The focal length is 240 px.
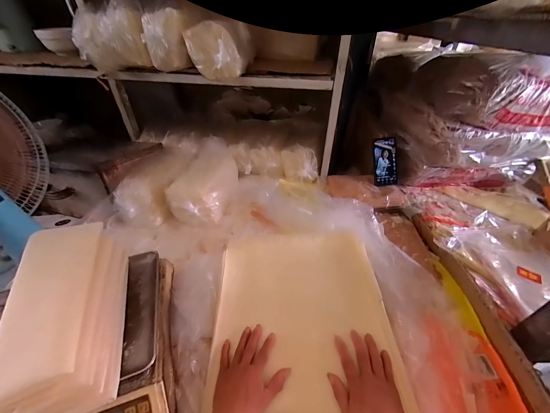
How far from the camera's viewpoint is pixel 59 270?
0.360 m

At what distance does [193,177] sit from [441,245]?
2.136ft

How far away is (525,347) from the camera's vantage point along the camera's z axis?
0.414 m

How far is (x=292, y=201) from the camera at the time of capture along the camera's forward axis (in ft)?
2.379

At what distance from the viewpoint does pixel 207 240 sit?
64.6cm

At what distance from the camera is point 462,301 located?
531mm

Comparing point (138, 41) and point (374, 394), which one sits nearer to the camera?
point (374, 394)

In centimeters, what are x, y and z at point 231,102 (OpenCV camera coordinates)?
(-28.0, -66.5, 153.4)

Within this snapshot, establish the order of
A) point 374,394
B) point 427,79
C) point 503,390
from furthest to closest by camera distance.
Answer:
point 427,79, point 503,390, point 374,394

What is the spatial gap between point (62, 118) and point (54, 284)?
4.228 feet

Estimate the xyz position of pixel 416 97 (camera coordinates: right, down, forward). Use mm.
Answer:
(469, -361, 796)

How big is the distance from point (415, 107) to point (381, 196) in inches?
12.44

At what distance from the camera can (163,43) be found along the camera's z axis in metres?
0.618

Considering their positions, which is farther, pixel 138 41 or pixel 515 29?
pixel 138 41

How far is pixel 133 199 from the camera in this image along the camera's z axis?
658 mm

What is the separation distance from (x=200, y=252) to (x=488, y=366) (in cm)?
63.5

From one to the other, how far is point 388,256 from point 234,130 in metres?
0.727

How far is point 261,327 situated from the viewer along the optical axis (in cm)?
48.0

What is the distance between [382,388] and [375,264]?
9.62 inches

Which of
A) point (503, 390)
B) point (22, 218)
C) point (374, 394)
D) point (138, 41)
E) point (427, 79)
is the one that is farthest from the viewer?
point (427, 79)

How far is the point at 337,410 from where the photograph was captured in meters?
0.383

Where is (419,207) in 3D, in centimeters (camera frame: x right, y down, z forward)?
(43.6, 0.3, 72.6)

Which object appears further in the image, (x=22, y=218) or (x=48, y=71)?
(x=48, y=71)
